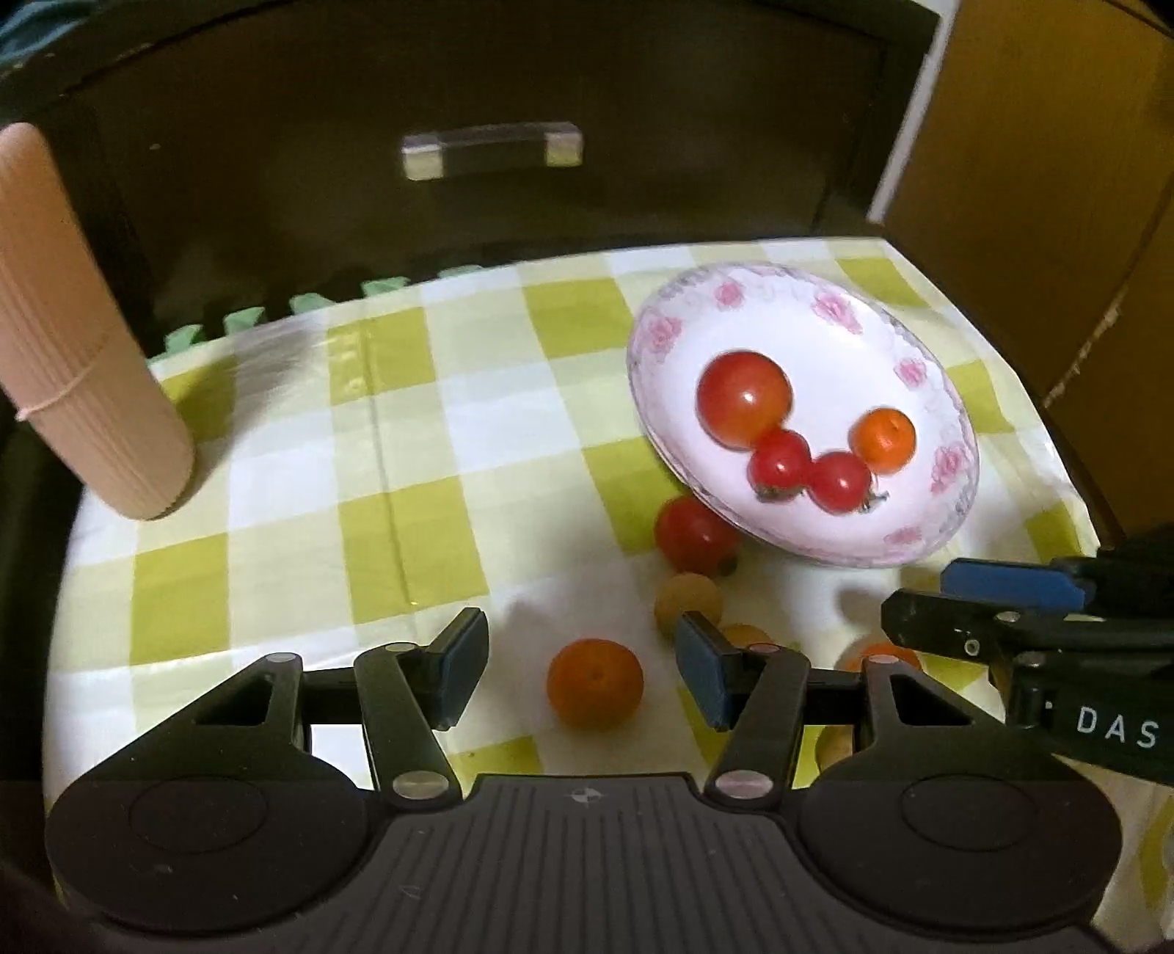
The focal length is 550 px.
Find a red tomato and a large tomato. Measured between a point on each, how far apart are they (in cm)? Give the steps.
Red tomato: pixel (694, 533), depth ~ 20.7 cm
Large tomato: pixel (743, 397), depth ~ 22.1 cm
Offset in the image plane ~ 6.1 cm
Depth offset = 22.1 - 20.7 = 1.4 cm
Total distance = sqrt(offset in the image plane**2 + depth offset**2) = sqrt(6.1**2 + 1.4**2) = 6.3 cm
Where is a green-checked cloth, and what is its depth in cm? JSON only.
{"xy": [412, 456], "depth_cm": 24.0}
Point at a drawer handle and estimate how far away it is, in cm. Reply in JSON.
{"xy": [492, 151], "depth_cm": 23.5}
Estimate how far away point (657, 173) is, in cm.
28.5
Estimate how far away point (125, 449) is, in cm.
16.9
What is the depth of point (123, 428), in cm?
16.4
